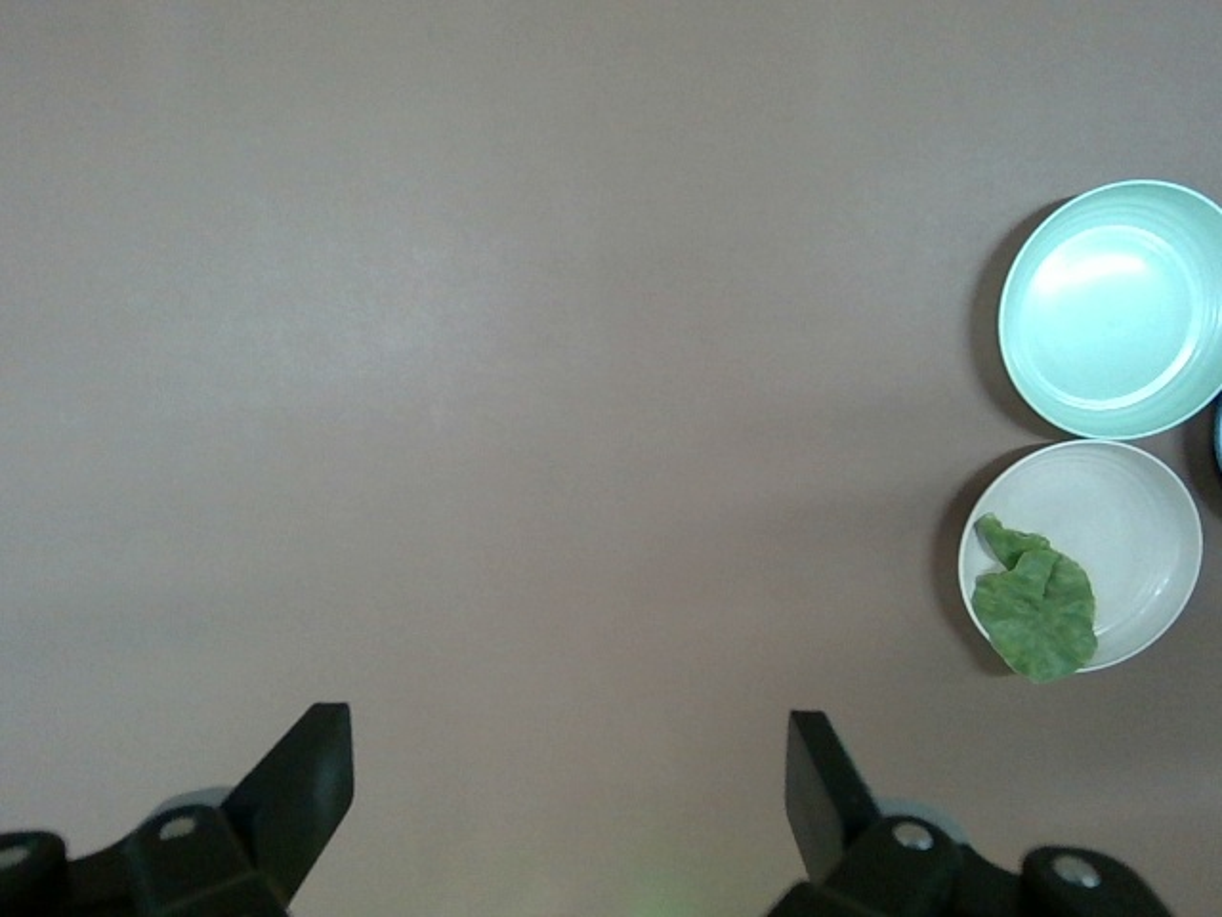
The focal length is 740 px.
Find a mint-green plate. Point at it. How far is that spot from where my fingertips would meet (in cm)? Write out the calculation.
Where the fingertips would meet: pixel (570, 746), depth ~ 16.4 cm
Mint-green plate: pixel (1110, 323), depth ~ 58.8 cm
Forward = object depth - fingertip depth = 58.8 - 16.4 = 42.4 cm
Right of the fingertips ~ 40.6 cm
Down from the fingertips ~ -17.7 cm
Distance = sqrt(forward**2 + right**2 + down**2) = sqrt(42.4**2 + 40.6**2 + (-17.7)**2) = 61.3 cm
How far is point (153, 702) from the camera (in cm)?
65.9
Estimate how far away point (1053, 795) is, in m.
0.66
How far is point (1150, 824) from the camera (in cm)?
66.4
